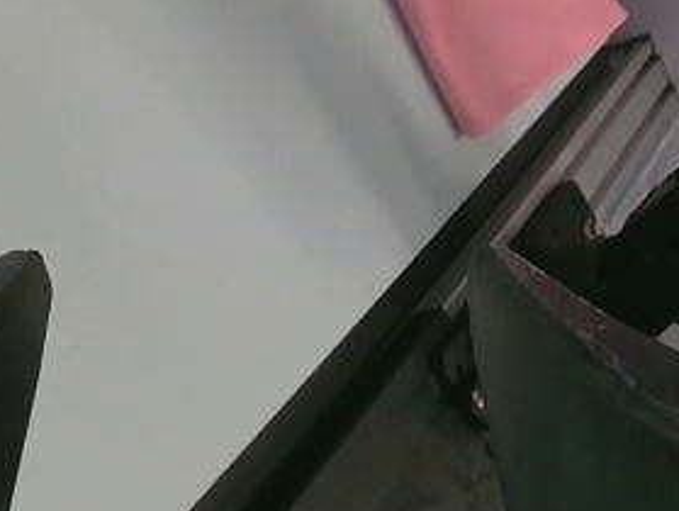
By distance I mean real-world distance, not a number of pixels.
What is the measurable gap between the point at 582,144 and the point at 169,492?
0.41 meters

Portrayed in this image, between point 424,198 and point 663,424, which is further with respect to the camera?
point 424,198

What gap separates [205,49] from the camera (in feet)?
1.48

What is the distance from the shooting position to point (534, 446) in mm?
122

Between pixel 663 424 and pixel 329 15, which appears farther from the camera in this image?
pixel 329 15

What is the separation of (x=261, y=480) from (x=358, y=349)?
0.09 metres

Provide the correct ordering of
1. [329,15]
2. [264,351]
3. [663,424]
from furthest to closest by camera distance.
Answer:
[329,15], [264,351], [663,424]

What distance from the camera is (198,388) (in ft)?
1.36

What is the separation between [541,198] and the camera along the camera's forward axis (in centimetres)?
62.4

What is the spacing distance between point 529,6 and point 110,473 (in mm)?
408

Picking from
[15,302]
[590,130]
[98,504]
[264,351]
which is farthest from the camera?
[590,130]

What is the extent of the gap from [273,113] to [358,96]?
0.07 meters

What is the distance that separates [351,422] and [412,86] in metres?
0.20

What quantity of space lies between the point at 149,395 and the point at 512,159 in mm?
320

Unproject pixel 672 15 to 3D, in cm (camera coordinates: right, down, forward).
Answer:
(27.2, -19.8, 78.7)

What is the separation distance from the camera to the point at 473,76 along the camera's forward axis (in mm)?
579

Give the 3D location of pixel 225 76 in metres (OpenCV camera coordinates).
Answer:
(-0.057, -0.088, 0.456)

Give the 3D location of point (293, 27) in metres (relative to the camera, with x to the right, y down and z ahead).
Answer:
(-0.025, -0.121, 0.497)

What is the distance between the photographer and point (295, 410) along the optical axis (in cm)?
45.0

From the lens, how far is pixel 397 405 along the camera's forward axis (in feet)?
1.62

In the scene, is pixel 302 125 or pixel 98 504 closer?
pixel 98 504

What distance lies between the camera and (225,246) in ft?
1.44

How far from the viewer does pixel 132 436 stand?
0.39 m
